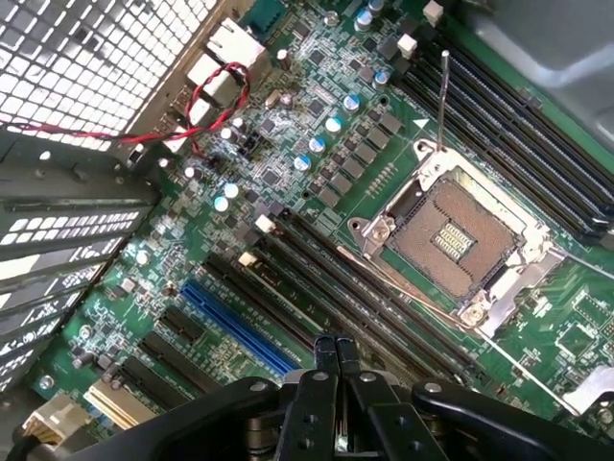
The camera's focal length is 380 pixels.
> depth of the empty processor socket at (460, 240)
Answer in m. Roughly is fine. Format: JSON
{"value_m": 0.21}
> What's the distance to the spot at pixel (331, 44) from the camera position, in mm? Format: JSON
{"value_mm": 204}
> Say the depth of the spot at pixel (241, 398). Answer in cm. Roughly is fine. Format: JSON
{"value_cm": 9}
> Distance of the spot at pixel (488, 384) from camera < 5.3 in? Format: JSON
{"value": false}
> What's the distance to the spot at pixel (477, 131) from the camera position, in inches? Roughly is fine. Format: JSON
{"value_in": 8}
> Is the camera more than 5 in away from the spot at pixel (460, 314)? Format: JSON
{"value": true}
